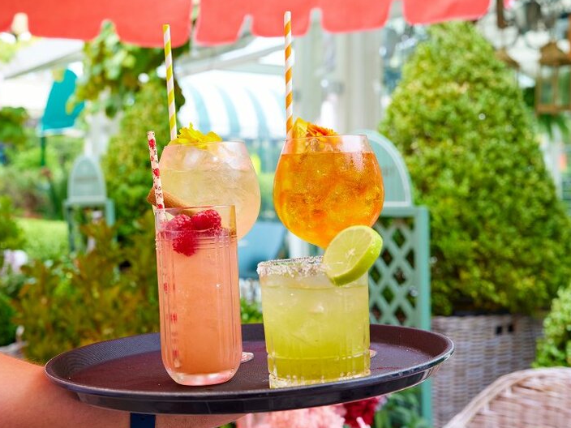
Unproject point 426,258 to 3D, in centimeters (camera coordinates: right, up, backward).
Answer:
(65, -21, -364)

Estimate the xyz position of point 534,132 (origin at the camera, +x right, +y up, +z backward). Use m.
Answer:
(1.41, 0.46, -4.41)

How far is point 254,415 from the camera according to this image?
177cm

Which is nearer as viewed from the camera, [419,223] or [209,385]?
[209,385]

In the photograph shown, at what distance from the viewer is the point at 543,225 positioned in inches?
166

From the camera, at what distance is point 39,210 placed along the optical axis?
51.0 feet

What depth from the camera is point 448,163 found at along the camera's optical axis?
4.20 meters

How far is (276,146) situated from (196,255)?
846cm

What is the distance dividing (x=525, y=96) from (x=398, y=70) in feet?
6.84

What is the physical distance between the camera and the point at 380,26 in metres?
2.63

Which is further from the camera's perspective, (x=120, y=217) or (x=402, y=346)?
(x=120, y=217)

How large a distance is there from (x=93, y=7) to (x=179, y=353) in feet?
6.73

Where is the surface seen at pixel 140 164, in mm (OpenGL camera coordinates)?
(-1123, 387, -6089)

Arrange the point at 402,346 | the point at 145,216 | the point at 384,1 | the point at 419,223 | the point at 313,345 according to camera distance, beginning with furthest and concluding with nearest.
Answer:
the point at 419,223 → the point at 145,216 → the point at 384,1 → the point at 402,346 → the point at 313,345

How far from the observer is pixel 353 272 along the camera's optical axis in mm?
1043

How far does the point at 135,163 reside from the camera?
6089 mm

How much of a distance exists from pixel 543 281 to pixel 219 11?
2.37 m

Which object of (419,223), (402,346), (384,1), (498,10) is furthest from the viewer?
(498,10)

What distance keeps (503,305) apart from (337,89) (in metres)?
2.04

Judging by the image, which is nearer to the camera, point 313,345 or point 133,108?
point 313,345

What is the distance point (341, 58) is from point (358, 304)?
445cm

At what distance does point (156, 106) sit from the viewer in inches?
234

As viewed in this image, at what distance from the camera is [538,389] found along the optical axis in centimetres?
215
